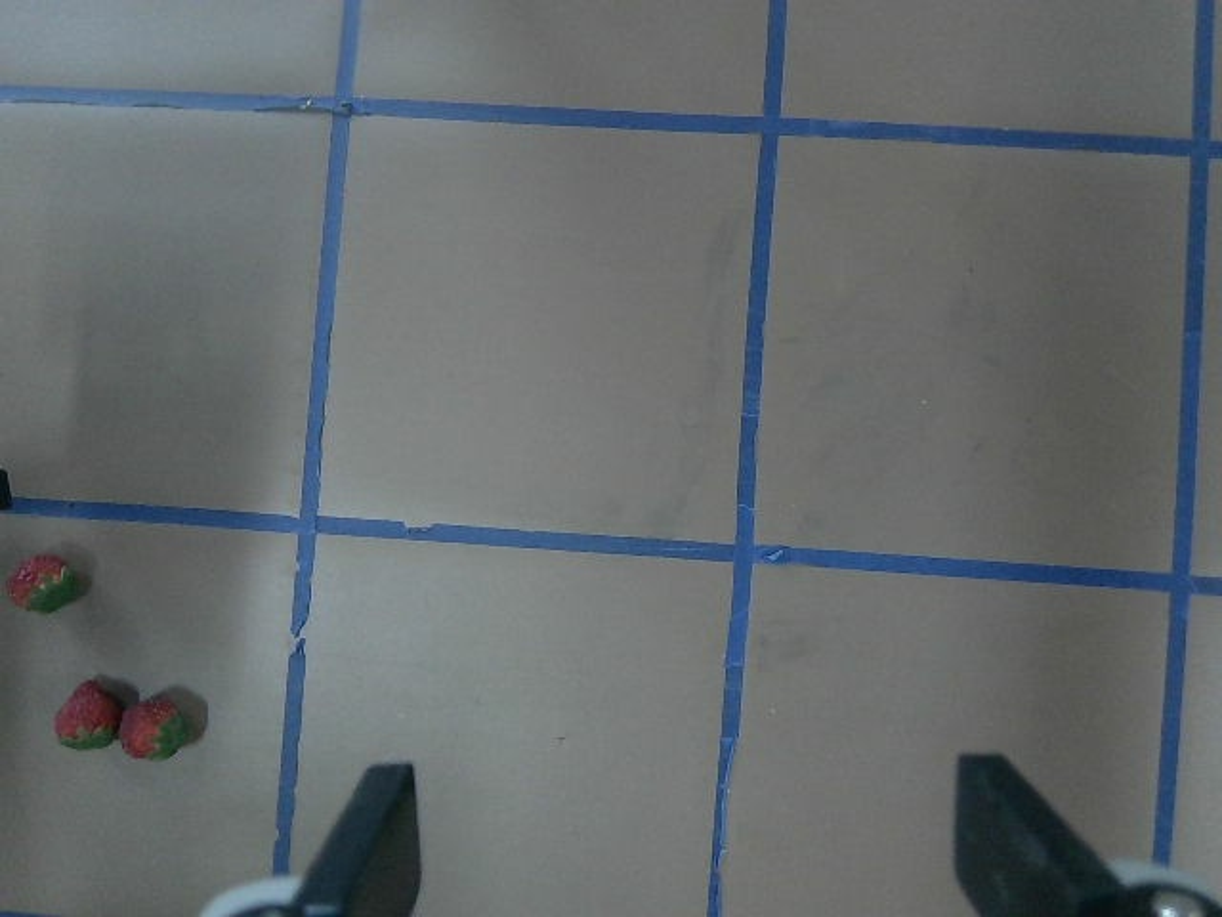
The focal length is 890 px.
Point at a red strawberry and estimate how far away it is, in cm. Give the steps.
Pixel: (86, 721)
Endpoints: (67, 701), (112, 740)
Span in the image = √((112 - 67)² + (740 - 701)²) = 60 px
Actual span ≈ 3.2 cm
Depth = focal length · actual span / span in the image = 890 · 3.2 / 60 = 47.5 cm
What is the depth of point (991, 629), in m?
0.483
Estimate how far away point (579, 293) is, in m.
0.495
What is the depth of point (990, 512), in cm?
48.4
